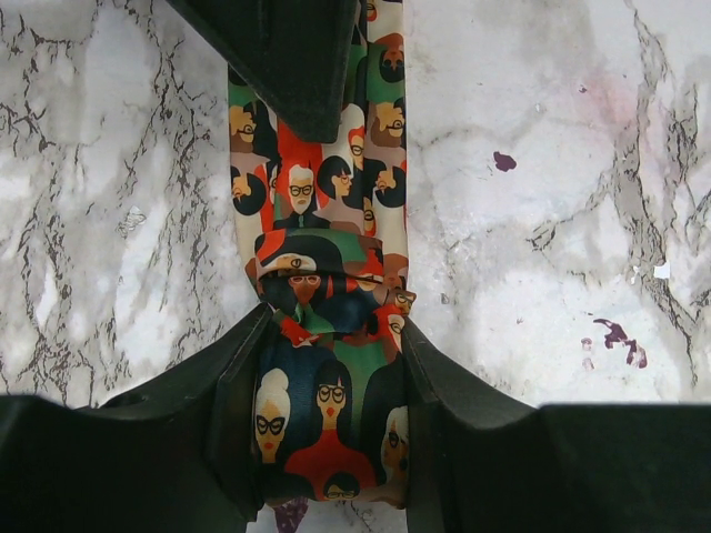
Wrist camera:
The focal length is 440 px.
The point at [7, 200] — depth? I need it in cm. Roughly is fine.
15
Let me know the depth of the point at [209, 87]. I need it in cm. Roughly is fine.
16
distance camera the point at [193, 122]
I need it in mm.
162
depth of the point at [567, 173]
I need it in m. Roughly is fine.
0.17
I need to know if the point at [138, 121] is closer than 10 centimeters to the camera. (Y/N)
N.
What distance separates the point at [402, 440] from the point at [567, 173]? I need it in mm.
130
